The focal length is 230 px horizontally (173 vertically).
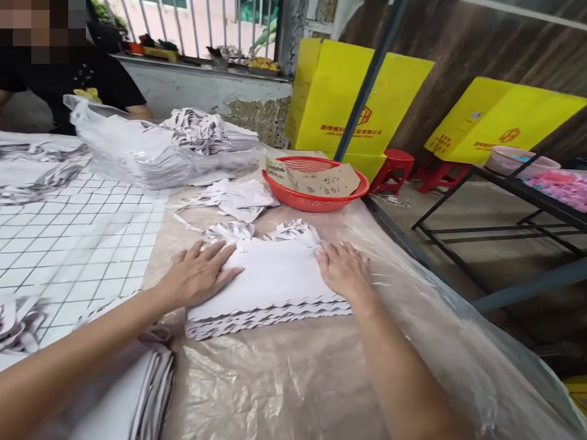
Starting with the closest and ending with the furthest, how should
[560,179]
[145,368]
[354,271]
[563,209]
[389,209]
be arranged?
1. [145,368]
2. [354,271]
3. [563,209]
4. [560,179]
5. [389,209]

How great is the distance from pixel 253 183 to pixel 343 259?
0.457 m

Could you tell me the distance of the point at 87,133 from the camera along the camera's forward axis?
0.596 m

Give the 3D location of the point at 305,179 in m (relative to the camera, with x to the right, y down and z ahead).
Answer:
(0.039, -0.171, 0.732)

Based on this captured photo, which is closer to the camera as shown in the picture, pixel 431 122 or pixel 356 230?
pixel 356 230

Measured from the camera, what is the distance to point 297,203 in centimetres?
62.9

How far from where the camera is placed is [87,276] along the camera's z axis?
0.403m

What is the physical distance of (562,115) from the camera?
161.8 cm

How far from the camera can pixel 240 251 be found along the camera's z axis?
38.6 cm

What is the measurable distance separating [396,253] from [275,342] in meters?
0.375

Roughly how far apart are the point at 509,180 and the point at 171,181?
5.138 feet

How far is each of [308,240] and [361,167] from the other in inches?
60.26

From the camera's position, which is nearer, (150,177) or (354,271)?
(354,271)

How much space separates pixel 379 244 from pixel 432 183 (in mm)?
2395

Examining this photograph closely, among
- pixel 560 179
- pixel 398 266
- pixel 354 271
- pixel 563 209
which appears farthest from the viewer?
pixel 560 179

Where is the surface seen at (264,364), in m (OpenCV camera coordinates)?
(-0.042, 0.281, 0.315)

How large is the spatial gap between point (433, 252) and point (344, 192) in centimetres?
135.9

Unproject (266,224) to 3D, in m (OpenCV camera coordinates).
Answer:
(-0.070, 0.016, 0.580)

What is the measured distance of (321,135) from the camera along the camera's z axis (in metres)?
1.454

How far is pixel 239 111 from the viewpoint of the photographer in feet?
5.669

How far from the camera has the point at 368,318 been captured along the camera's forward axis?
0.314 metres

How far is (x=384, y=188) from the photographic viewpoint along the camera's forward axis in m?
2.147

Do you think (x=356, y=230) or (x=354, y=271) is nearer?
(x=354, y=271)
